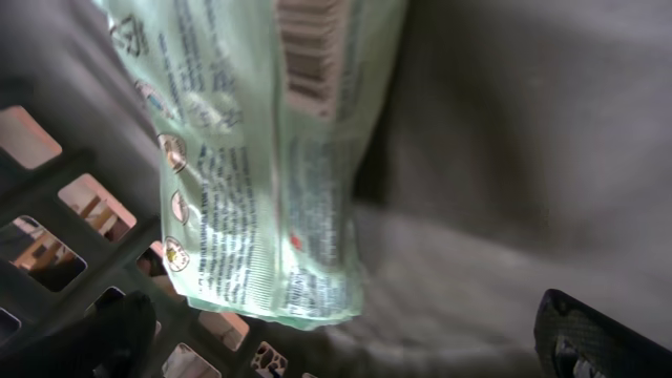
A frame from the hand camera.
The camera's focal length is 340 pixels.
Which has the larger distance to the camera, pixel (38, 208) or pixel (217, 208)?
pixel (38, 208)
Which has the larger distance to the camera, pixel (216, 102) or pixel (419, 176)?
pixel (419, 176)
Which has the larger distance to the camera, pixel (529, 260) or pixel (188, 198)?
pixel (529, 260)
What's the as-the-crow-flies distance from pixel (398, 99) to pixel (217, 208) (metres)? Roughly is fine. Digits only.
0.06
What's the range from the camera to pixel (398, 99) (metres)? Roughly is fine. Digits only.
0.10
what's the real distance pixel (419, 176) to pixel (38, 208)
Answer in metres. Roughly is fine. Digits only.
0.13
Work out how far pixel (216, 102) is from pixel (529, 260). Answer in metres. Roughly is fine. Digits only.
0.11
